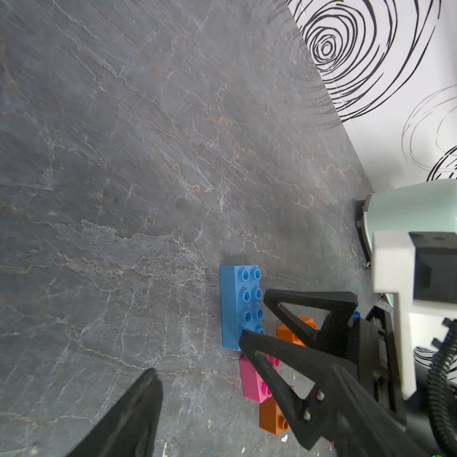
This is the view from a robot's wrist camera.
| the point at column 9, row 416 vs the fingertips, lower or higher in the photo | lower |
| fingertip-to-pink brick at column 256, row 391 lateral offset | right: 12 millimetres |
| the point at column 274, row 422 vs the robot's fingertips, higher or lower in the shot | lower |
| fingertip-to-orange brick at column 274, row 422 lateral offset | right: 28 millimetres |
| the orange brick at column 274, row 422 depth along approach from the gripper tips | 68 millimetres |
